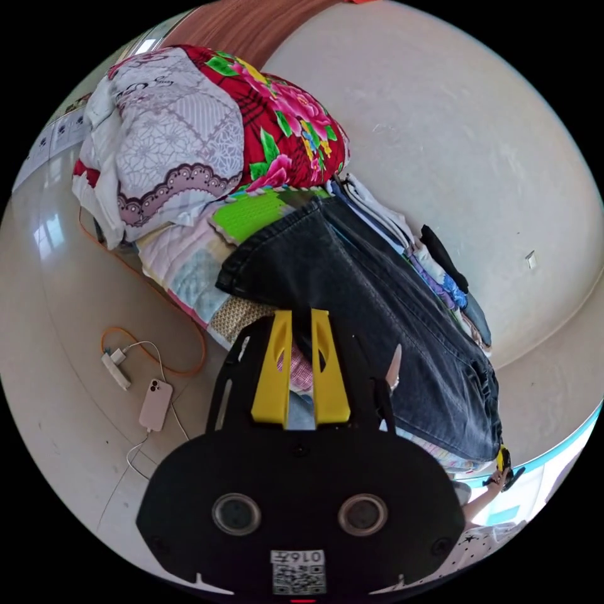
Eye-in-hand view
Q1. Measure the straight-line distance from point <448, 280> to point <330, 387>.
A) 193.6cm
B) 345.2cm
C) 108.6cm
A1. C

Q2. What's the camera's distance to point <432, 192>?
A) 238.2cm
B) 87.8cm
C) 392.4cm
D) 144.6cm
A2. B

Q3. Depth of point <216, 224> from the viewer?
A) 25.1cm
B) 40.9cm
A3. A

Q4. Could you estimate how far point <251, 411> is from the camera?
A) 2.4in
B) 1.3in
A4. A

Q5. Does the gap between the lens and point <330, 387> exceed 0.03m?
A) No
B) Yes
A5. B

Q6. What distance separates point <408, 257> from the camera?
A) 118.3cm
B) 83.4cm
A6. B

